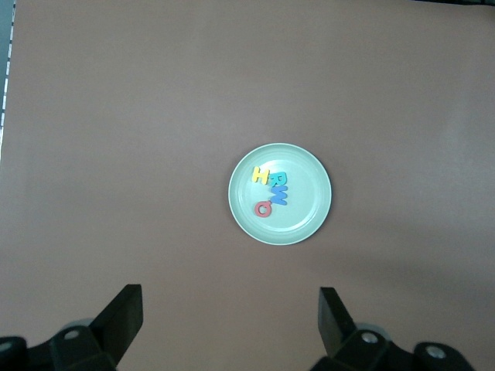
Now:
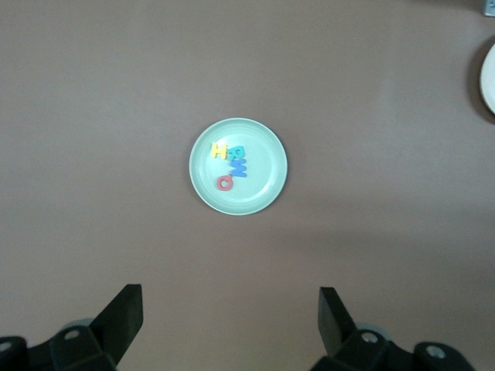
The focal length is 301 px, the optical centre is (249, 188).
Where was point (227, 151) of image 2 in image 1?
[269, 176]
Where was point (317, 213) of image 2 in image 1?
[361, 253]
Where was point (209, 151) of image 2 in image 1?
[251, 175]
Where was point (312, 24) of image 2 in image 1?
[374, 48]
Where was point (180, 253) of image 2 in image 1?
[210, 276]
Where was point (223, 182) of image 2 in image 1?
[262, 208]
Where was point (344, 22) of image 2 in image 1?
[411, 46]
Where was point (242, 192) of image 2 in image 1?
[280, 221]
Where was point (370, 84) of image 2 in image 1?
[436, 116]
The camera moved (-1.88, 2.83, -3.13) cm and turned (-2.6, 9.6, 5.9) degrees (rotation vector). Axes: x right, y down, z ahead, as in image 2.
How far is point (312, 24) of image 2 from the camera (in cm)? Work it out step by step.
Match in image 1: (374, 48)
Lens distortion: small
Corrected for the turn = (374, 48) rotated by (2.6, -9.6, -5.9) degrees = (305, 29)
Shift in x = 305 − 312 = -7 px, too small to triangulate
Estimated depth ≈ 61.0 cm
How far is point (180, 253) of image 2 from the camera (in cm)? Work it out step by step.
Match in image 1: (210, 276)
Lens distortion: small
Corrected for the turn = (210, 276) rotated by (2.6, -9.6, -5.9) degrees = (167, 270)
Shift in y = 270 − 253 = 17 px
Pixels from centre = 270 − 188 = 82 px
Depth = (focal length × move down − pixels from centre × move ahead) / shift = (301 × 2.83 − 82 × (-3.13)) / 17 = (851.83 − (-256.66)) / 17 = 1108.49 / 17 = 65.2 cm
